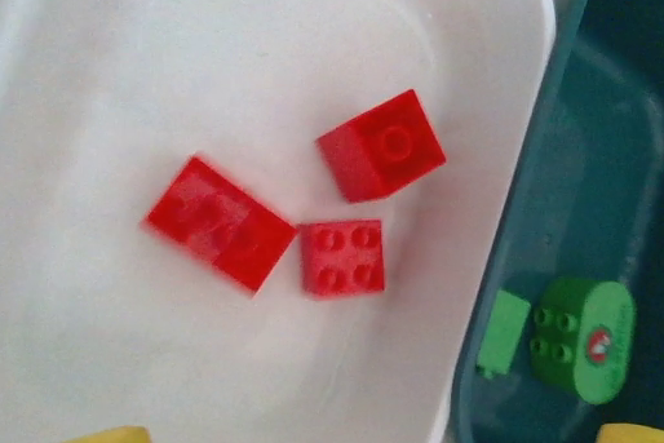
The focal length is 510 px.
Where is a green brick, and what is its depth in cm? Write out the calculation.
Location: (510, 310)
Opposite edges: (490, 377), (515, 296)
Size in the image = √((515 − 490)² + (377 − 296)²) = 85 px
Actual size ≈ 4.3 cm
Depth = focal length × actual size ÷ size in the image = 510 × 4.3 ÷ 85 = 25.8 cm
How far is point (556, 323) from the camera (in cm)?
26.0
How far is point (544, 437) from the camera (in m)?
0.283
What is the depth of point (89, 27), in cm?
18.5
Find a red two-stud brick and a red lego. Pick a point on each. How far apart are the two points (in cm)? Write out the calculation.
Red two-stud brick: at (344, 249), depth ≈ 21.2 cm
Red lego: at (384, 149), depth ≈ 19.4 cm
Gap in the image plane ≈ 4.1 cm
Depth gap = 21.2 − 19.4 = 1.8 cm
Distance = √(gap in the image plane² + depth gap²) = √(4.1² + 1.8²) = 4.5 cm
